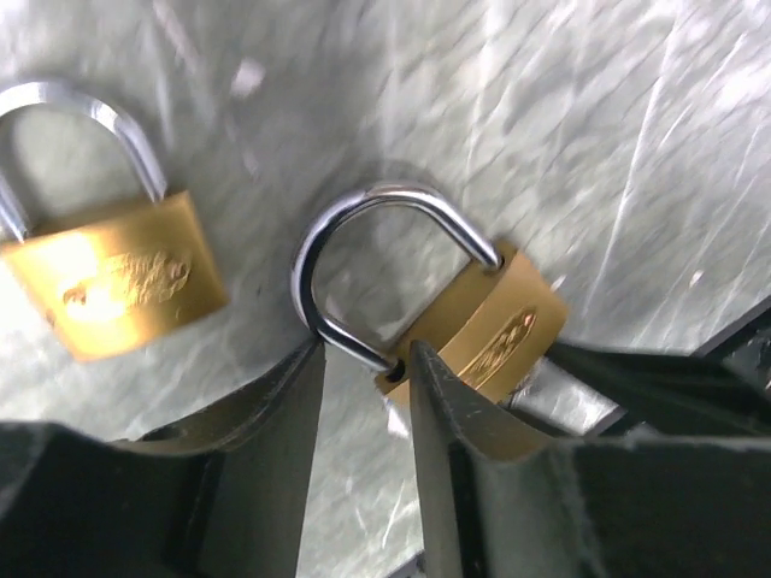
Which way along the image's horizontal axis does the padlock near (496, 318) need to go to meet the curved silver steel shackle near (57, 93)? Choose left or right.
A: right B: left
B
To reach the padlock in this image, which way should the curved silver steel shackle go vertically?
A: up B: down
B
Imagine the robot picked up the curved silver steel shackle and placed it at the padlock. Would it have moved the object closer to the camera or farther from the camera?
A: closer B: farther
B
